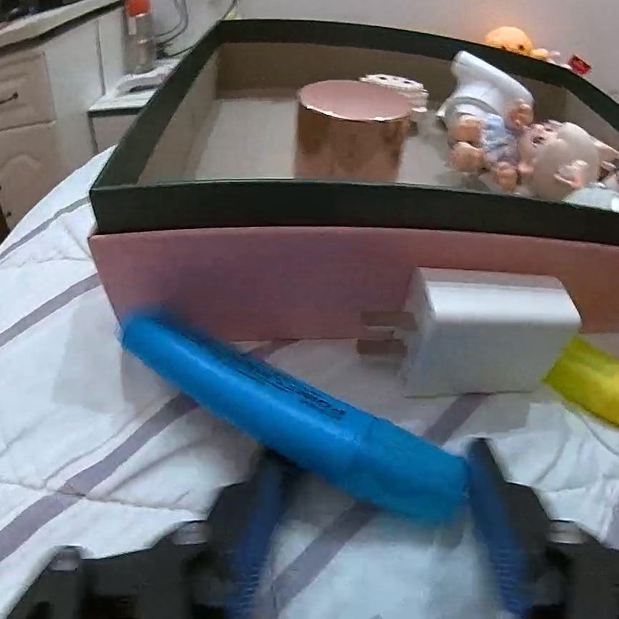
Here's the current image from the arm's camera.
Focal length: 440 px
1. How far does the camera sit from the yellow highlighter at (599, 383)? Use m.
0.140
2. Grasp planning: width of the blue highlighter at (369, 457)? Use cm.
1.9
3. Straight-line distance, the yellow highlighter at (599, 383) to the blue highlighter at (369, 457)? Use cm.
9.1
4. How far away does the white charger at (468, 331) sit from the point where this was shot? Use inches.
4.6
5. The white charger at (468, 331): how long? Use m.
0.061
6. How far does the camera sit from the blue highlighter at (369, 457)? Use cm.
9.9
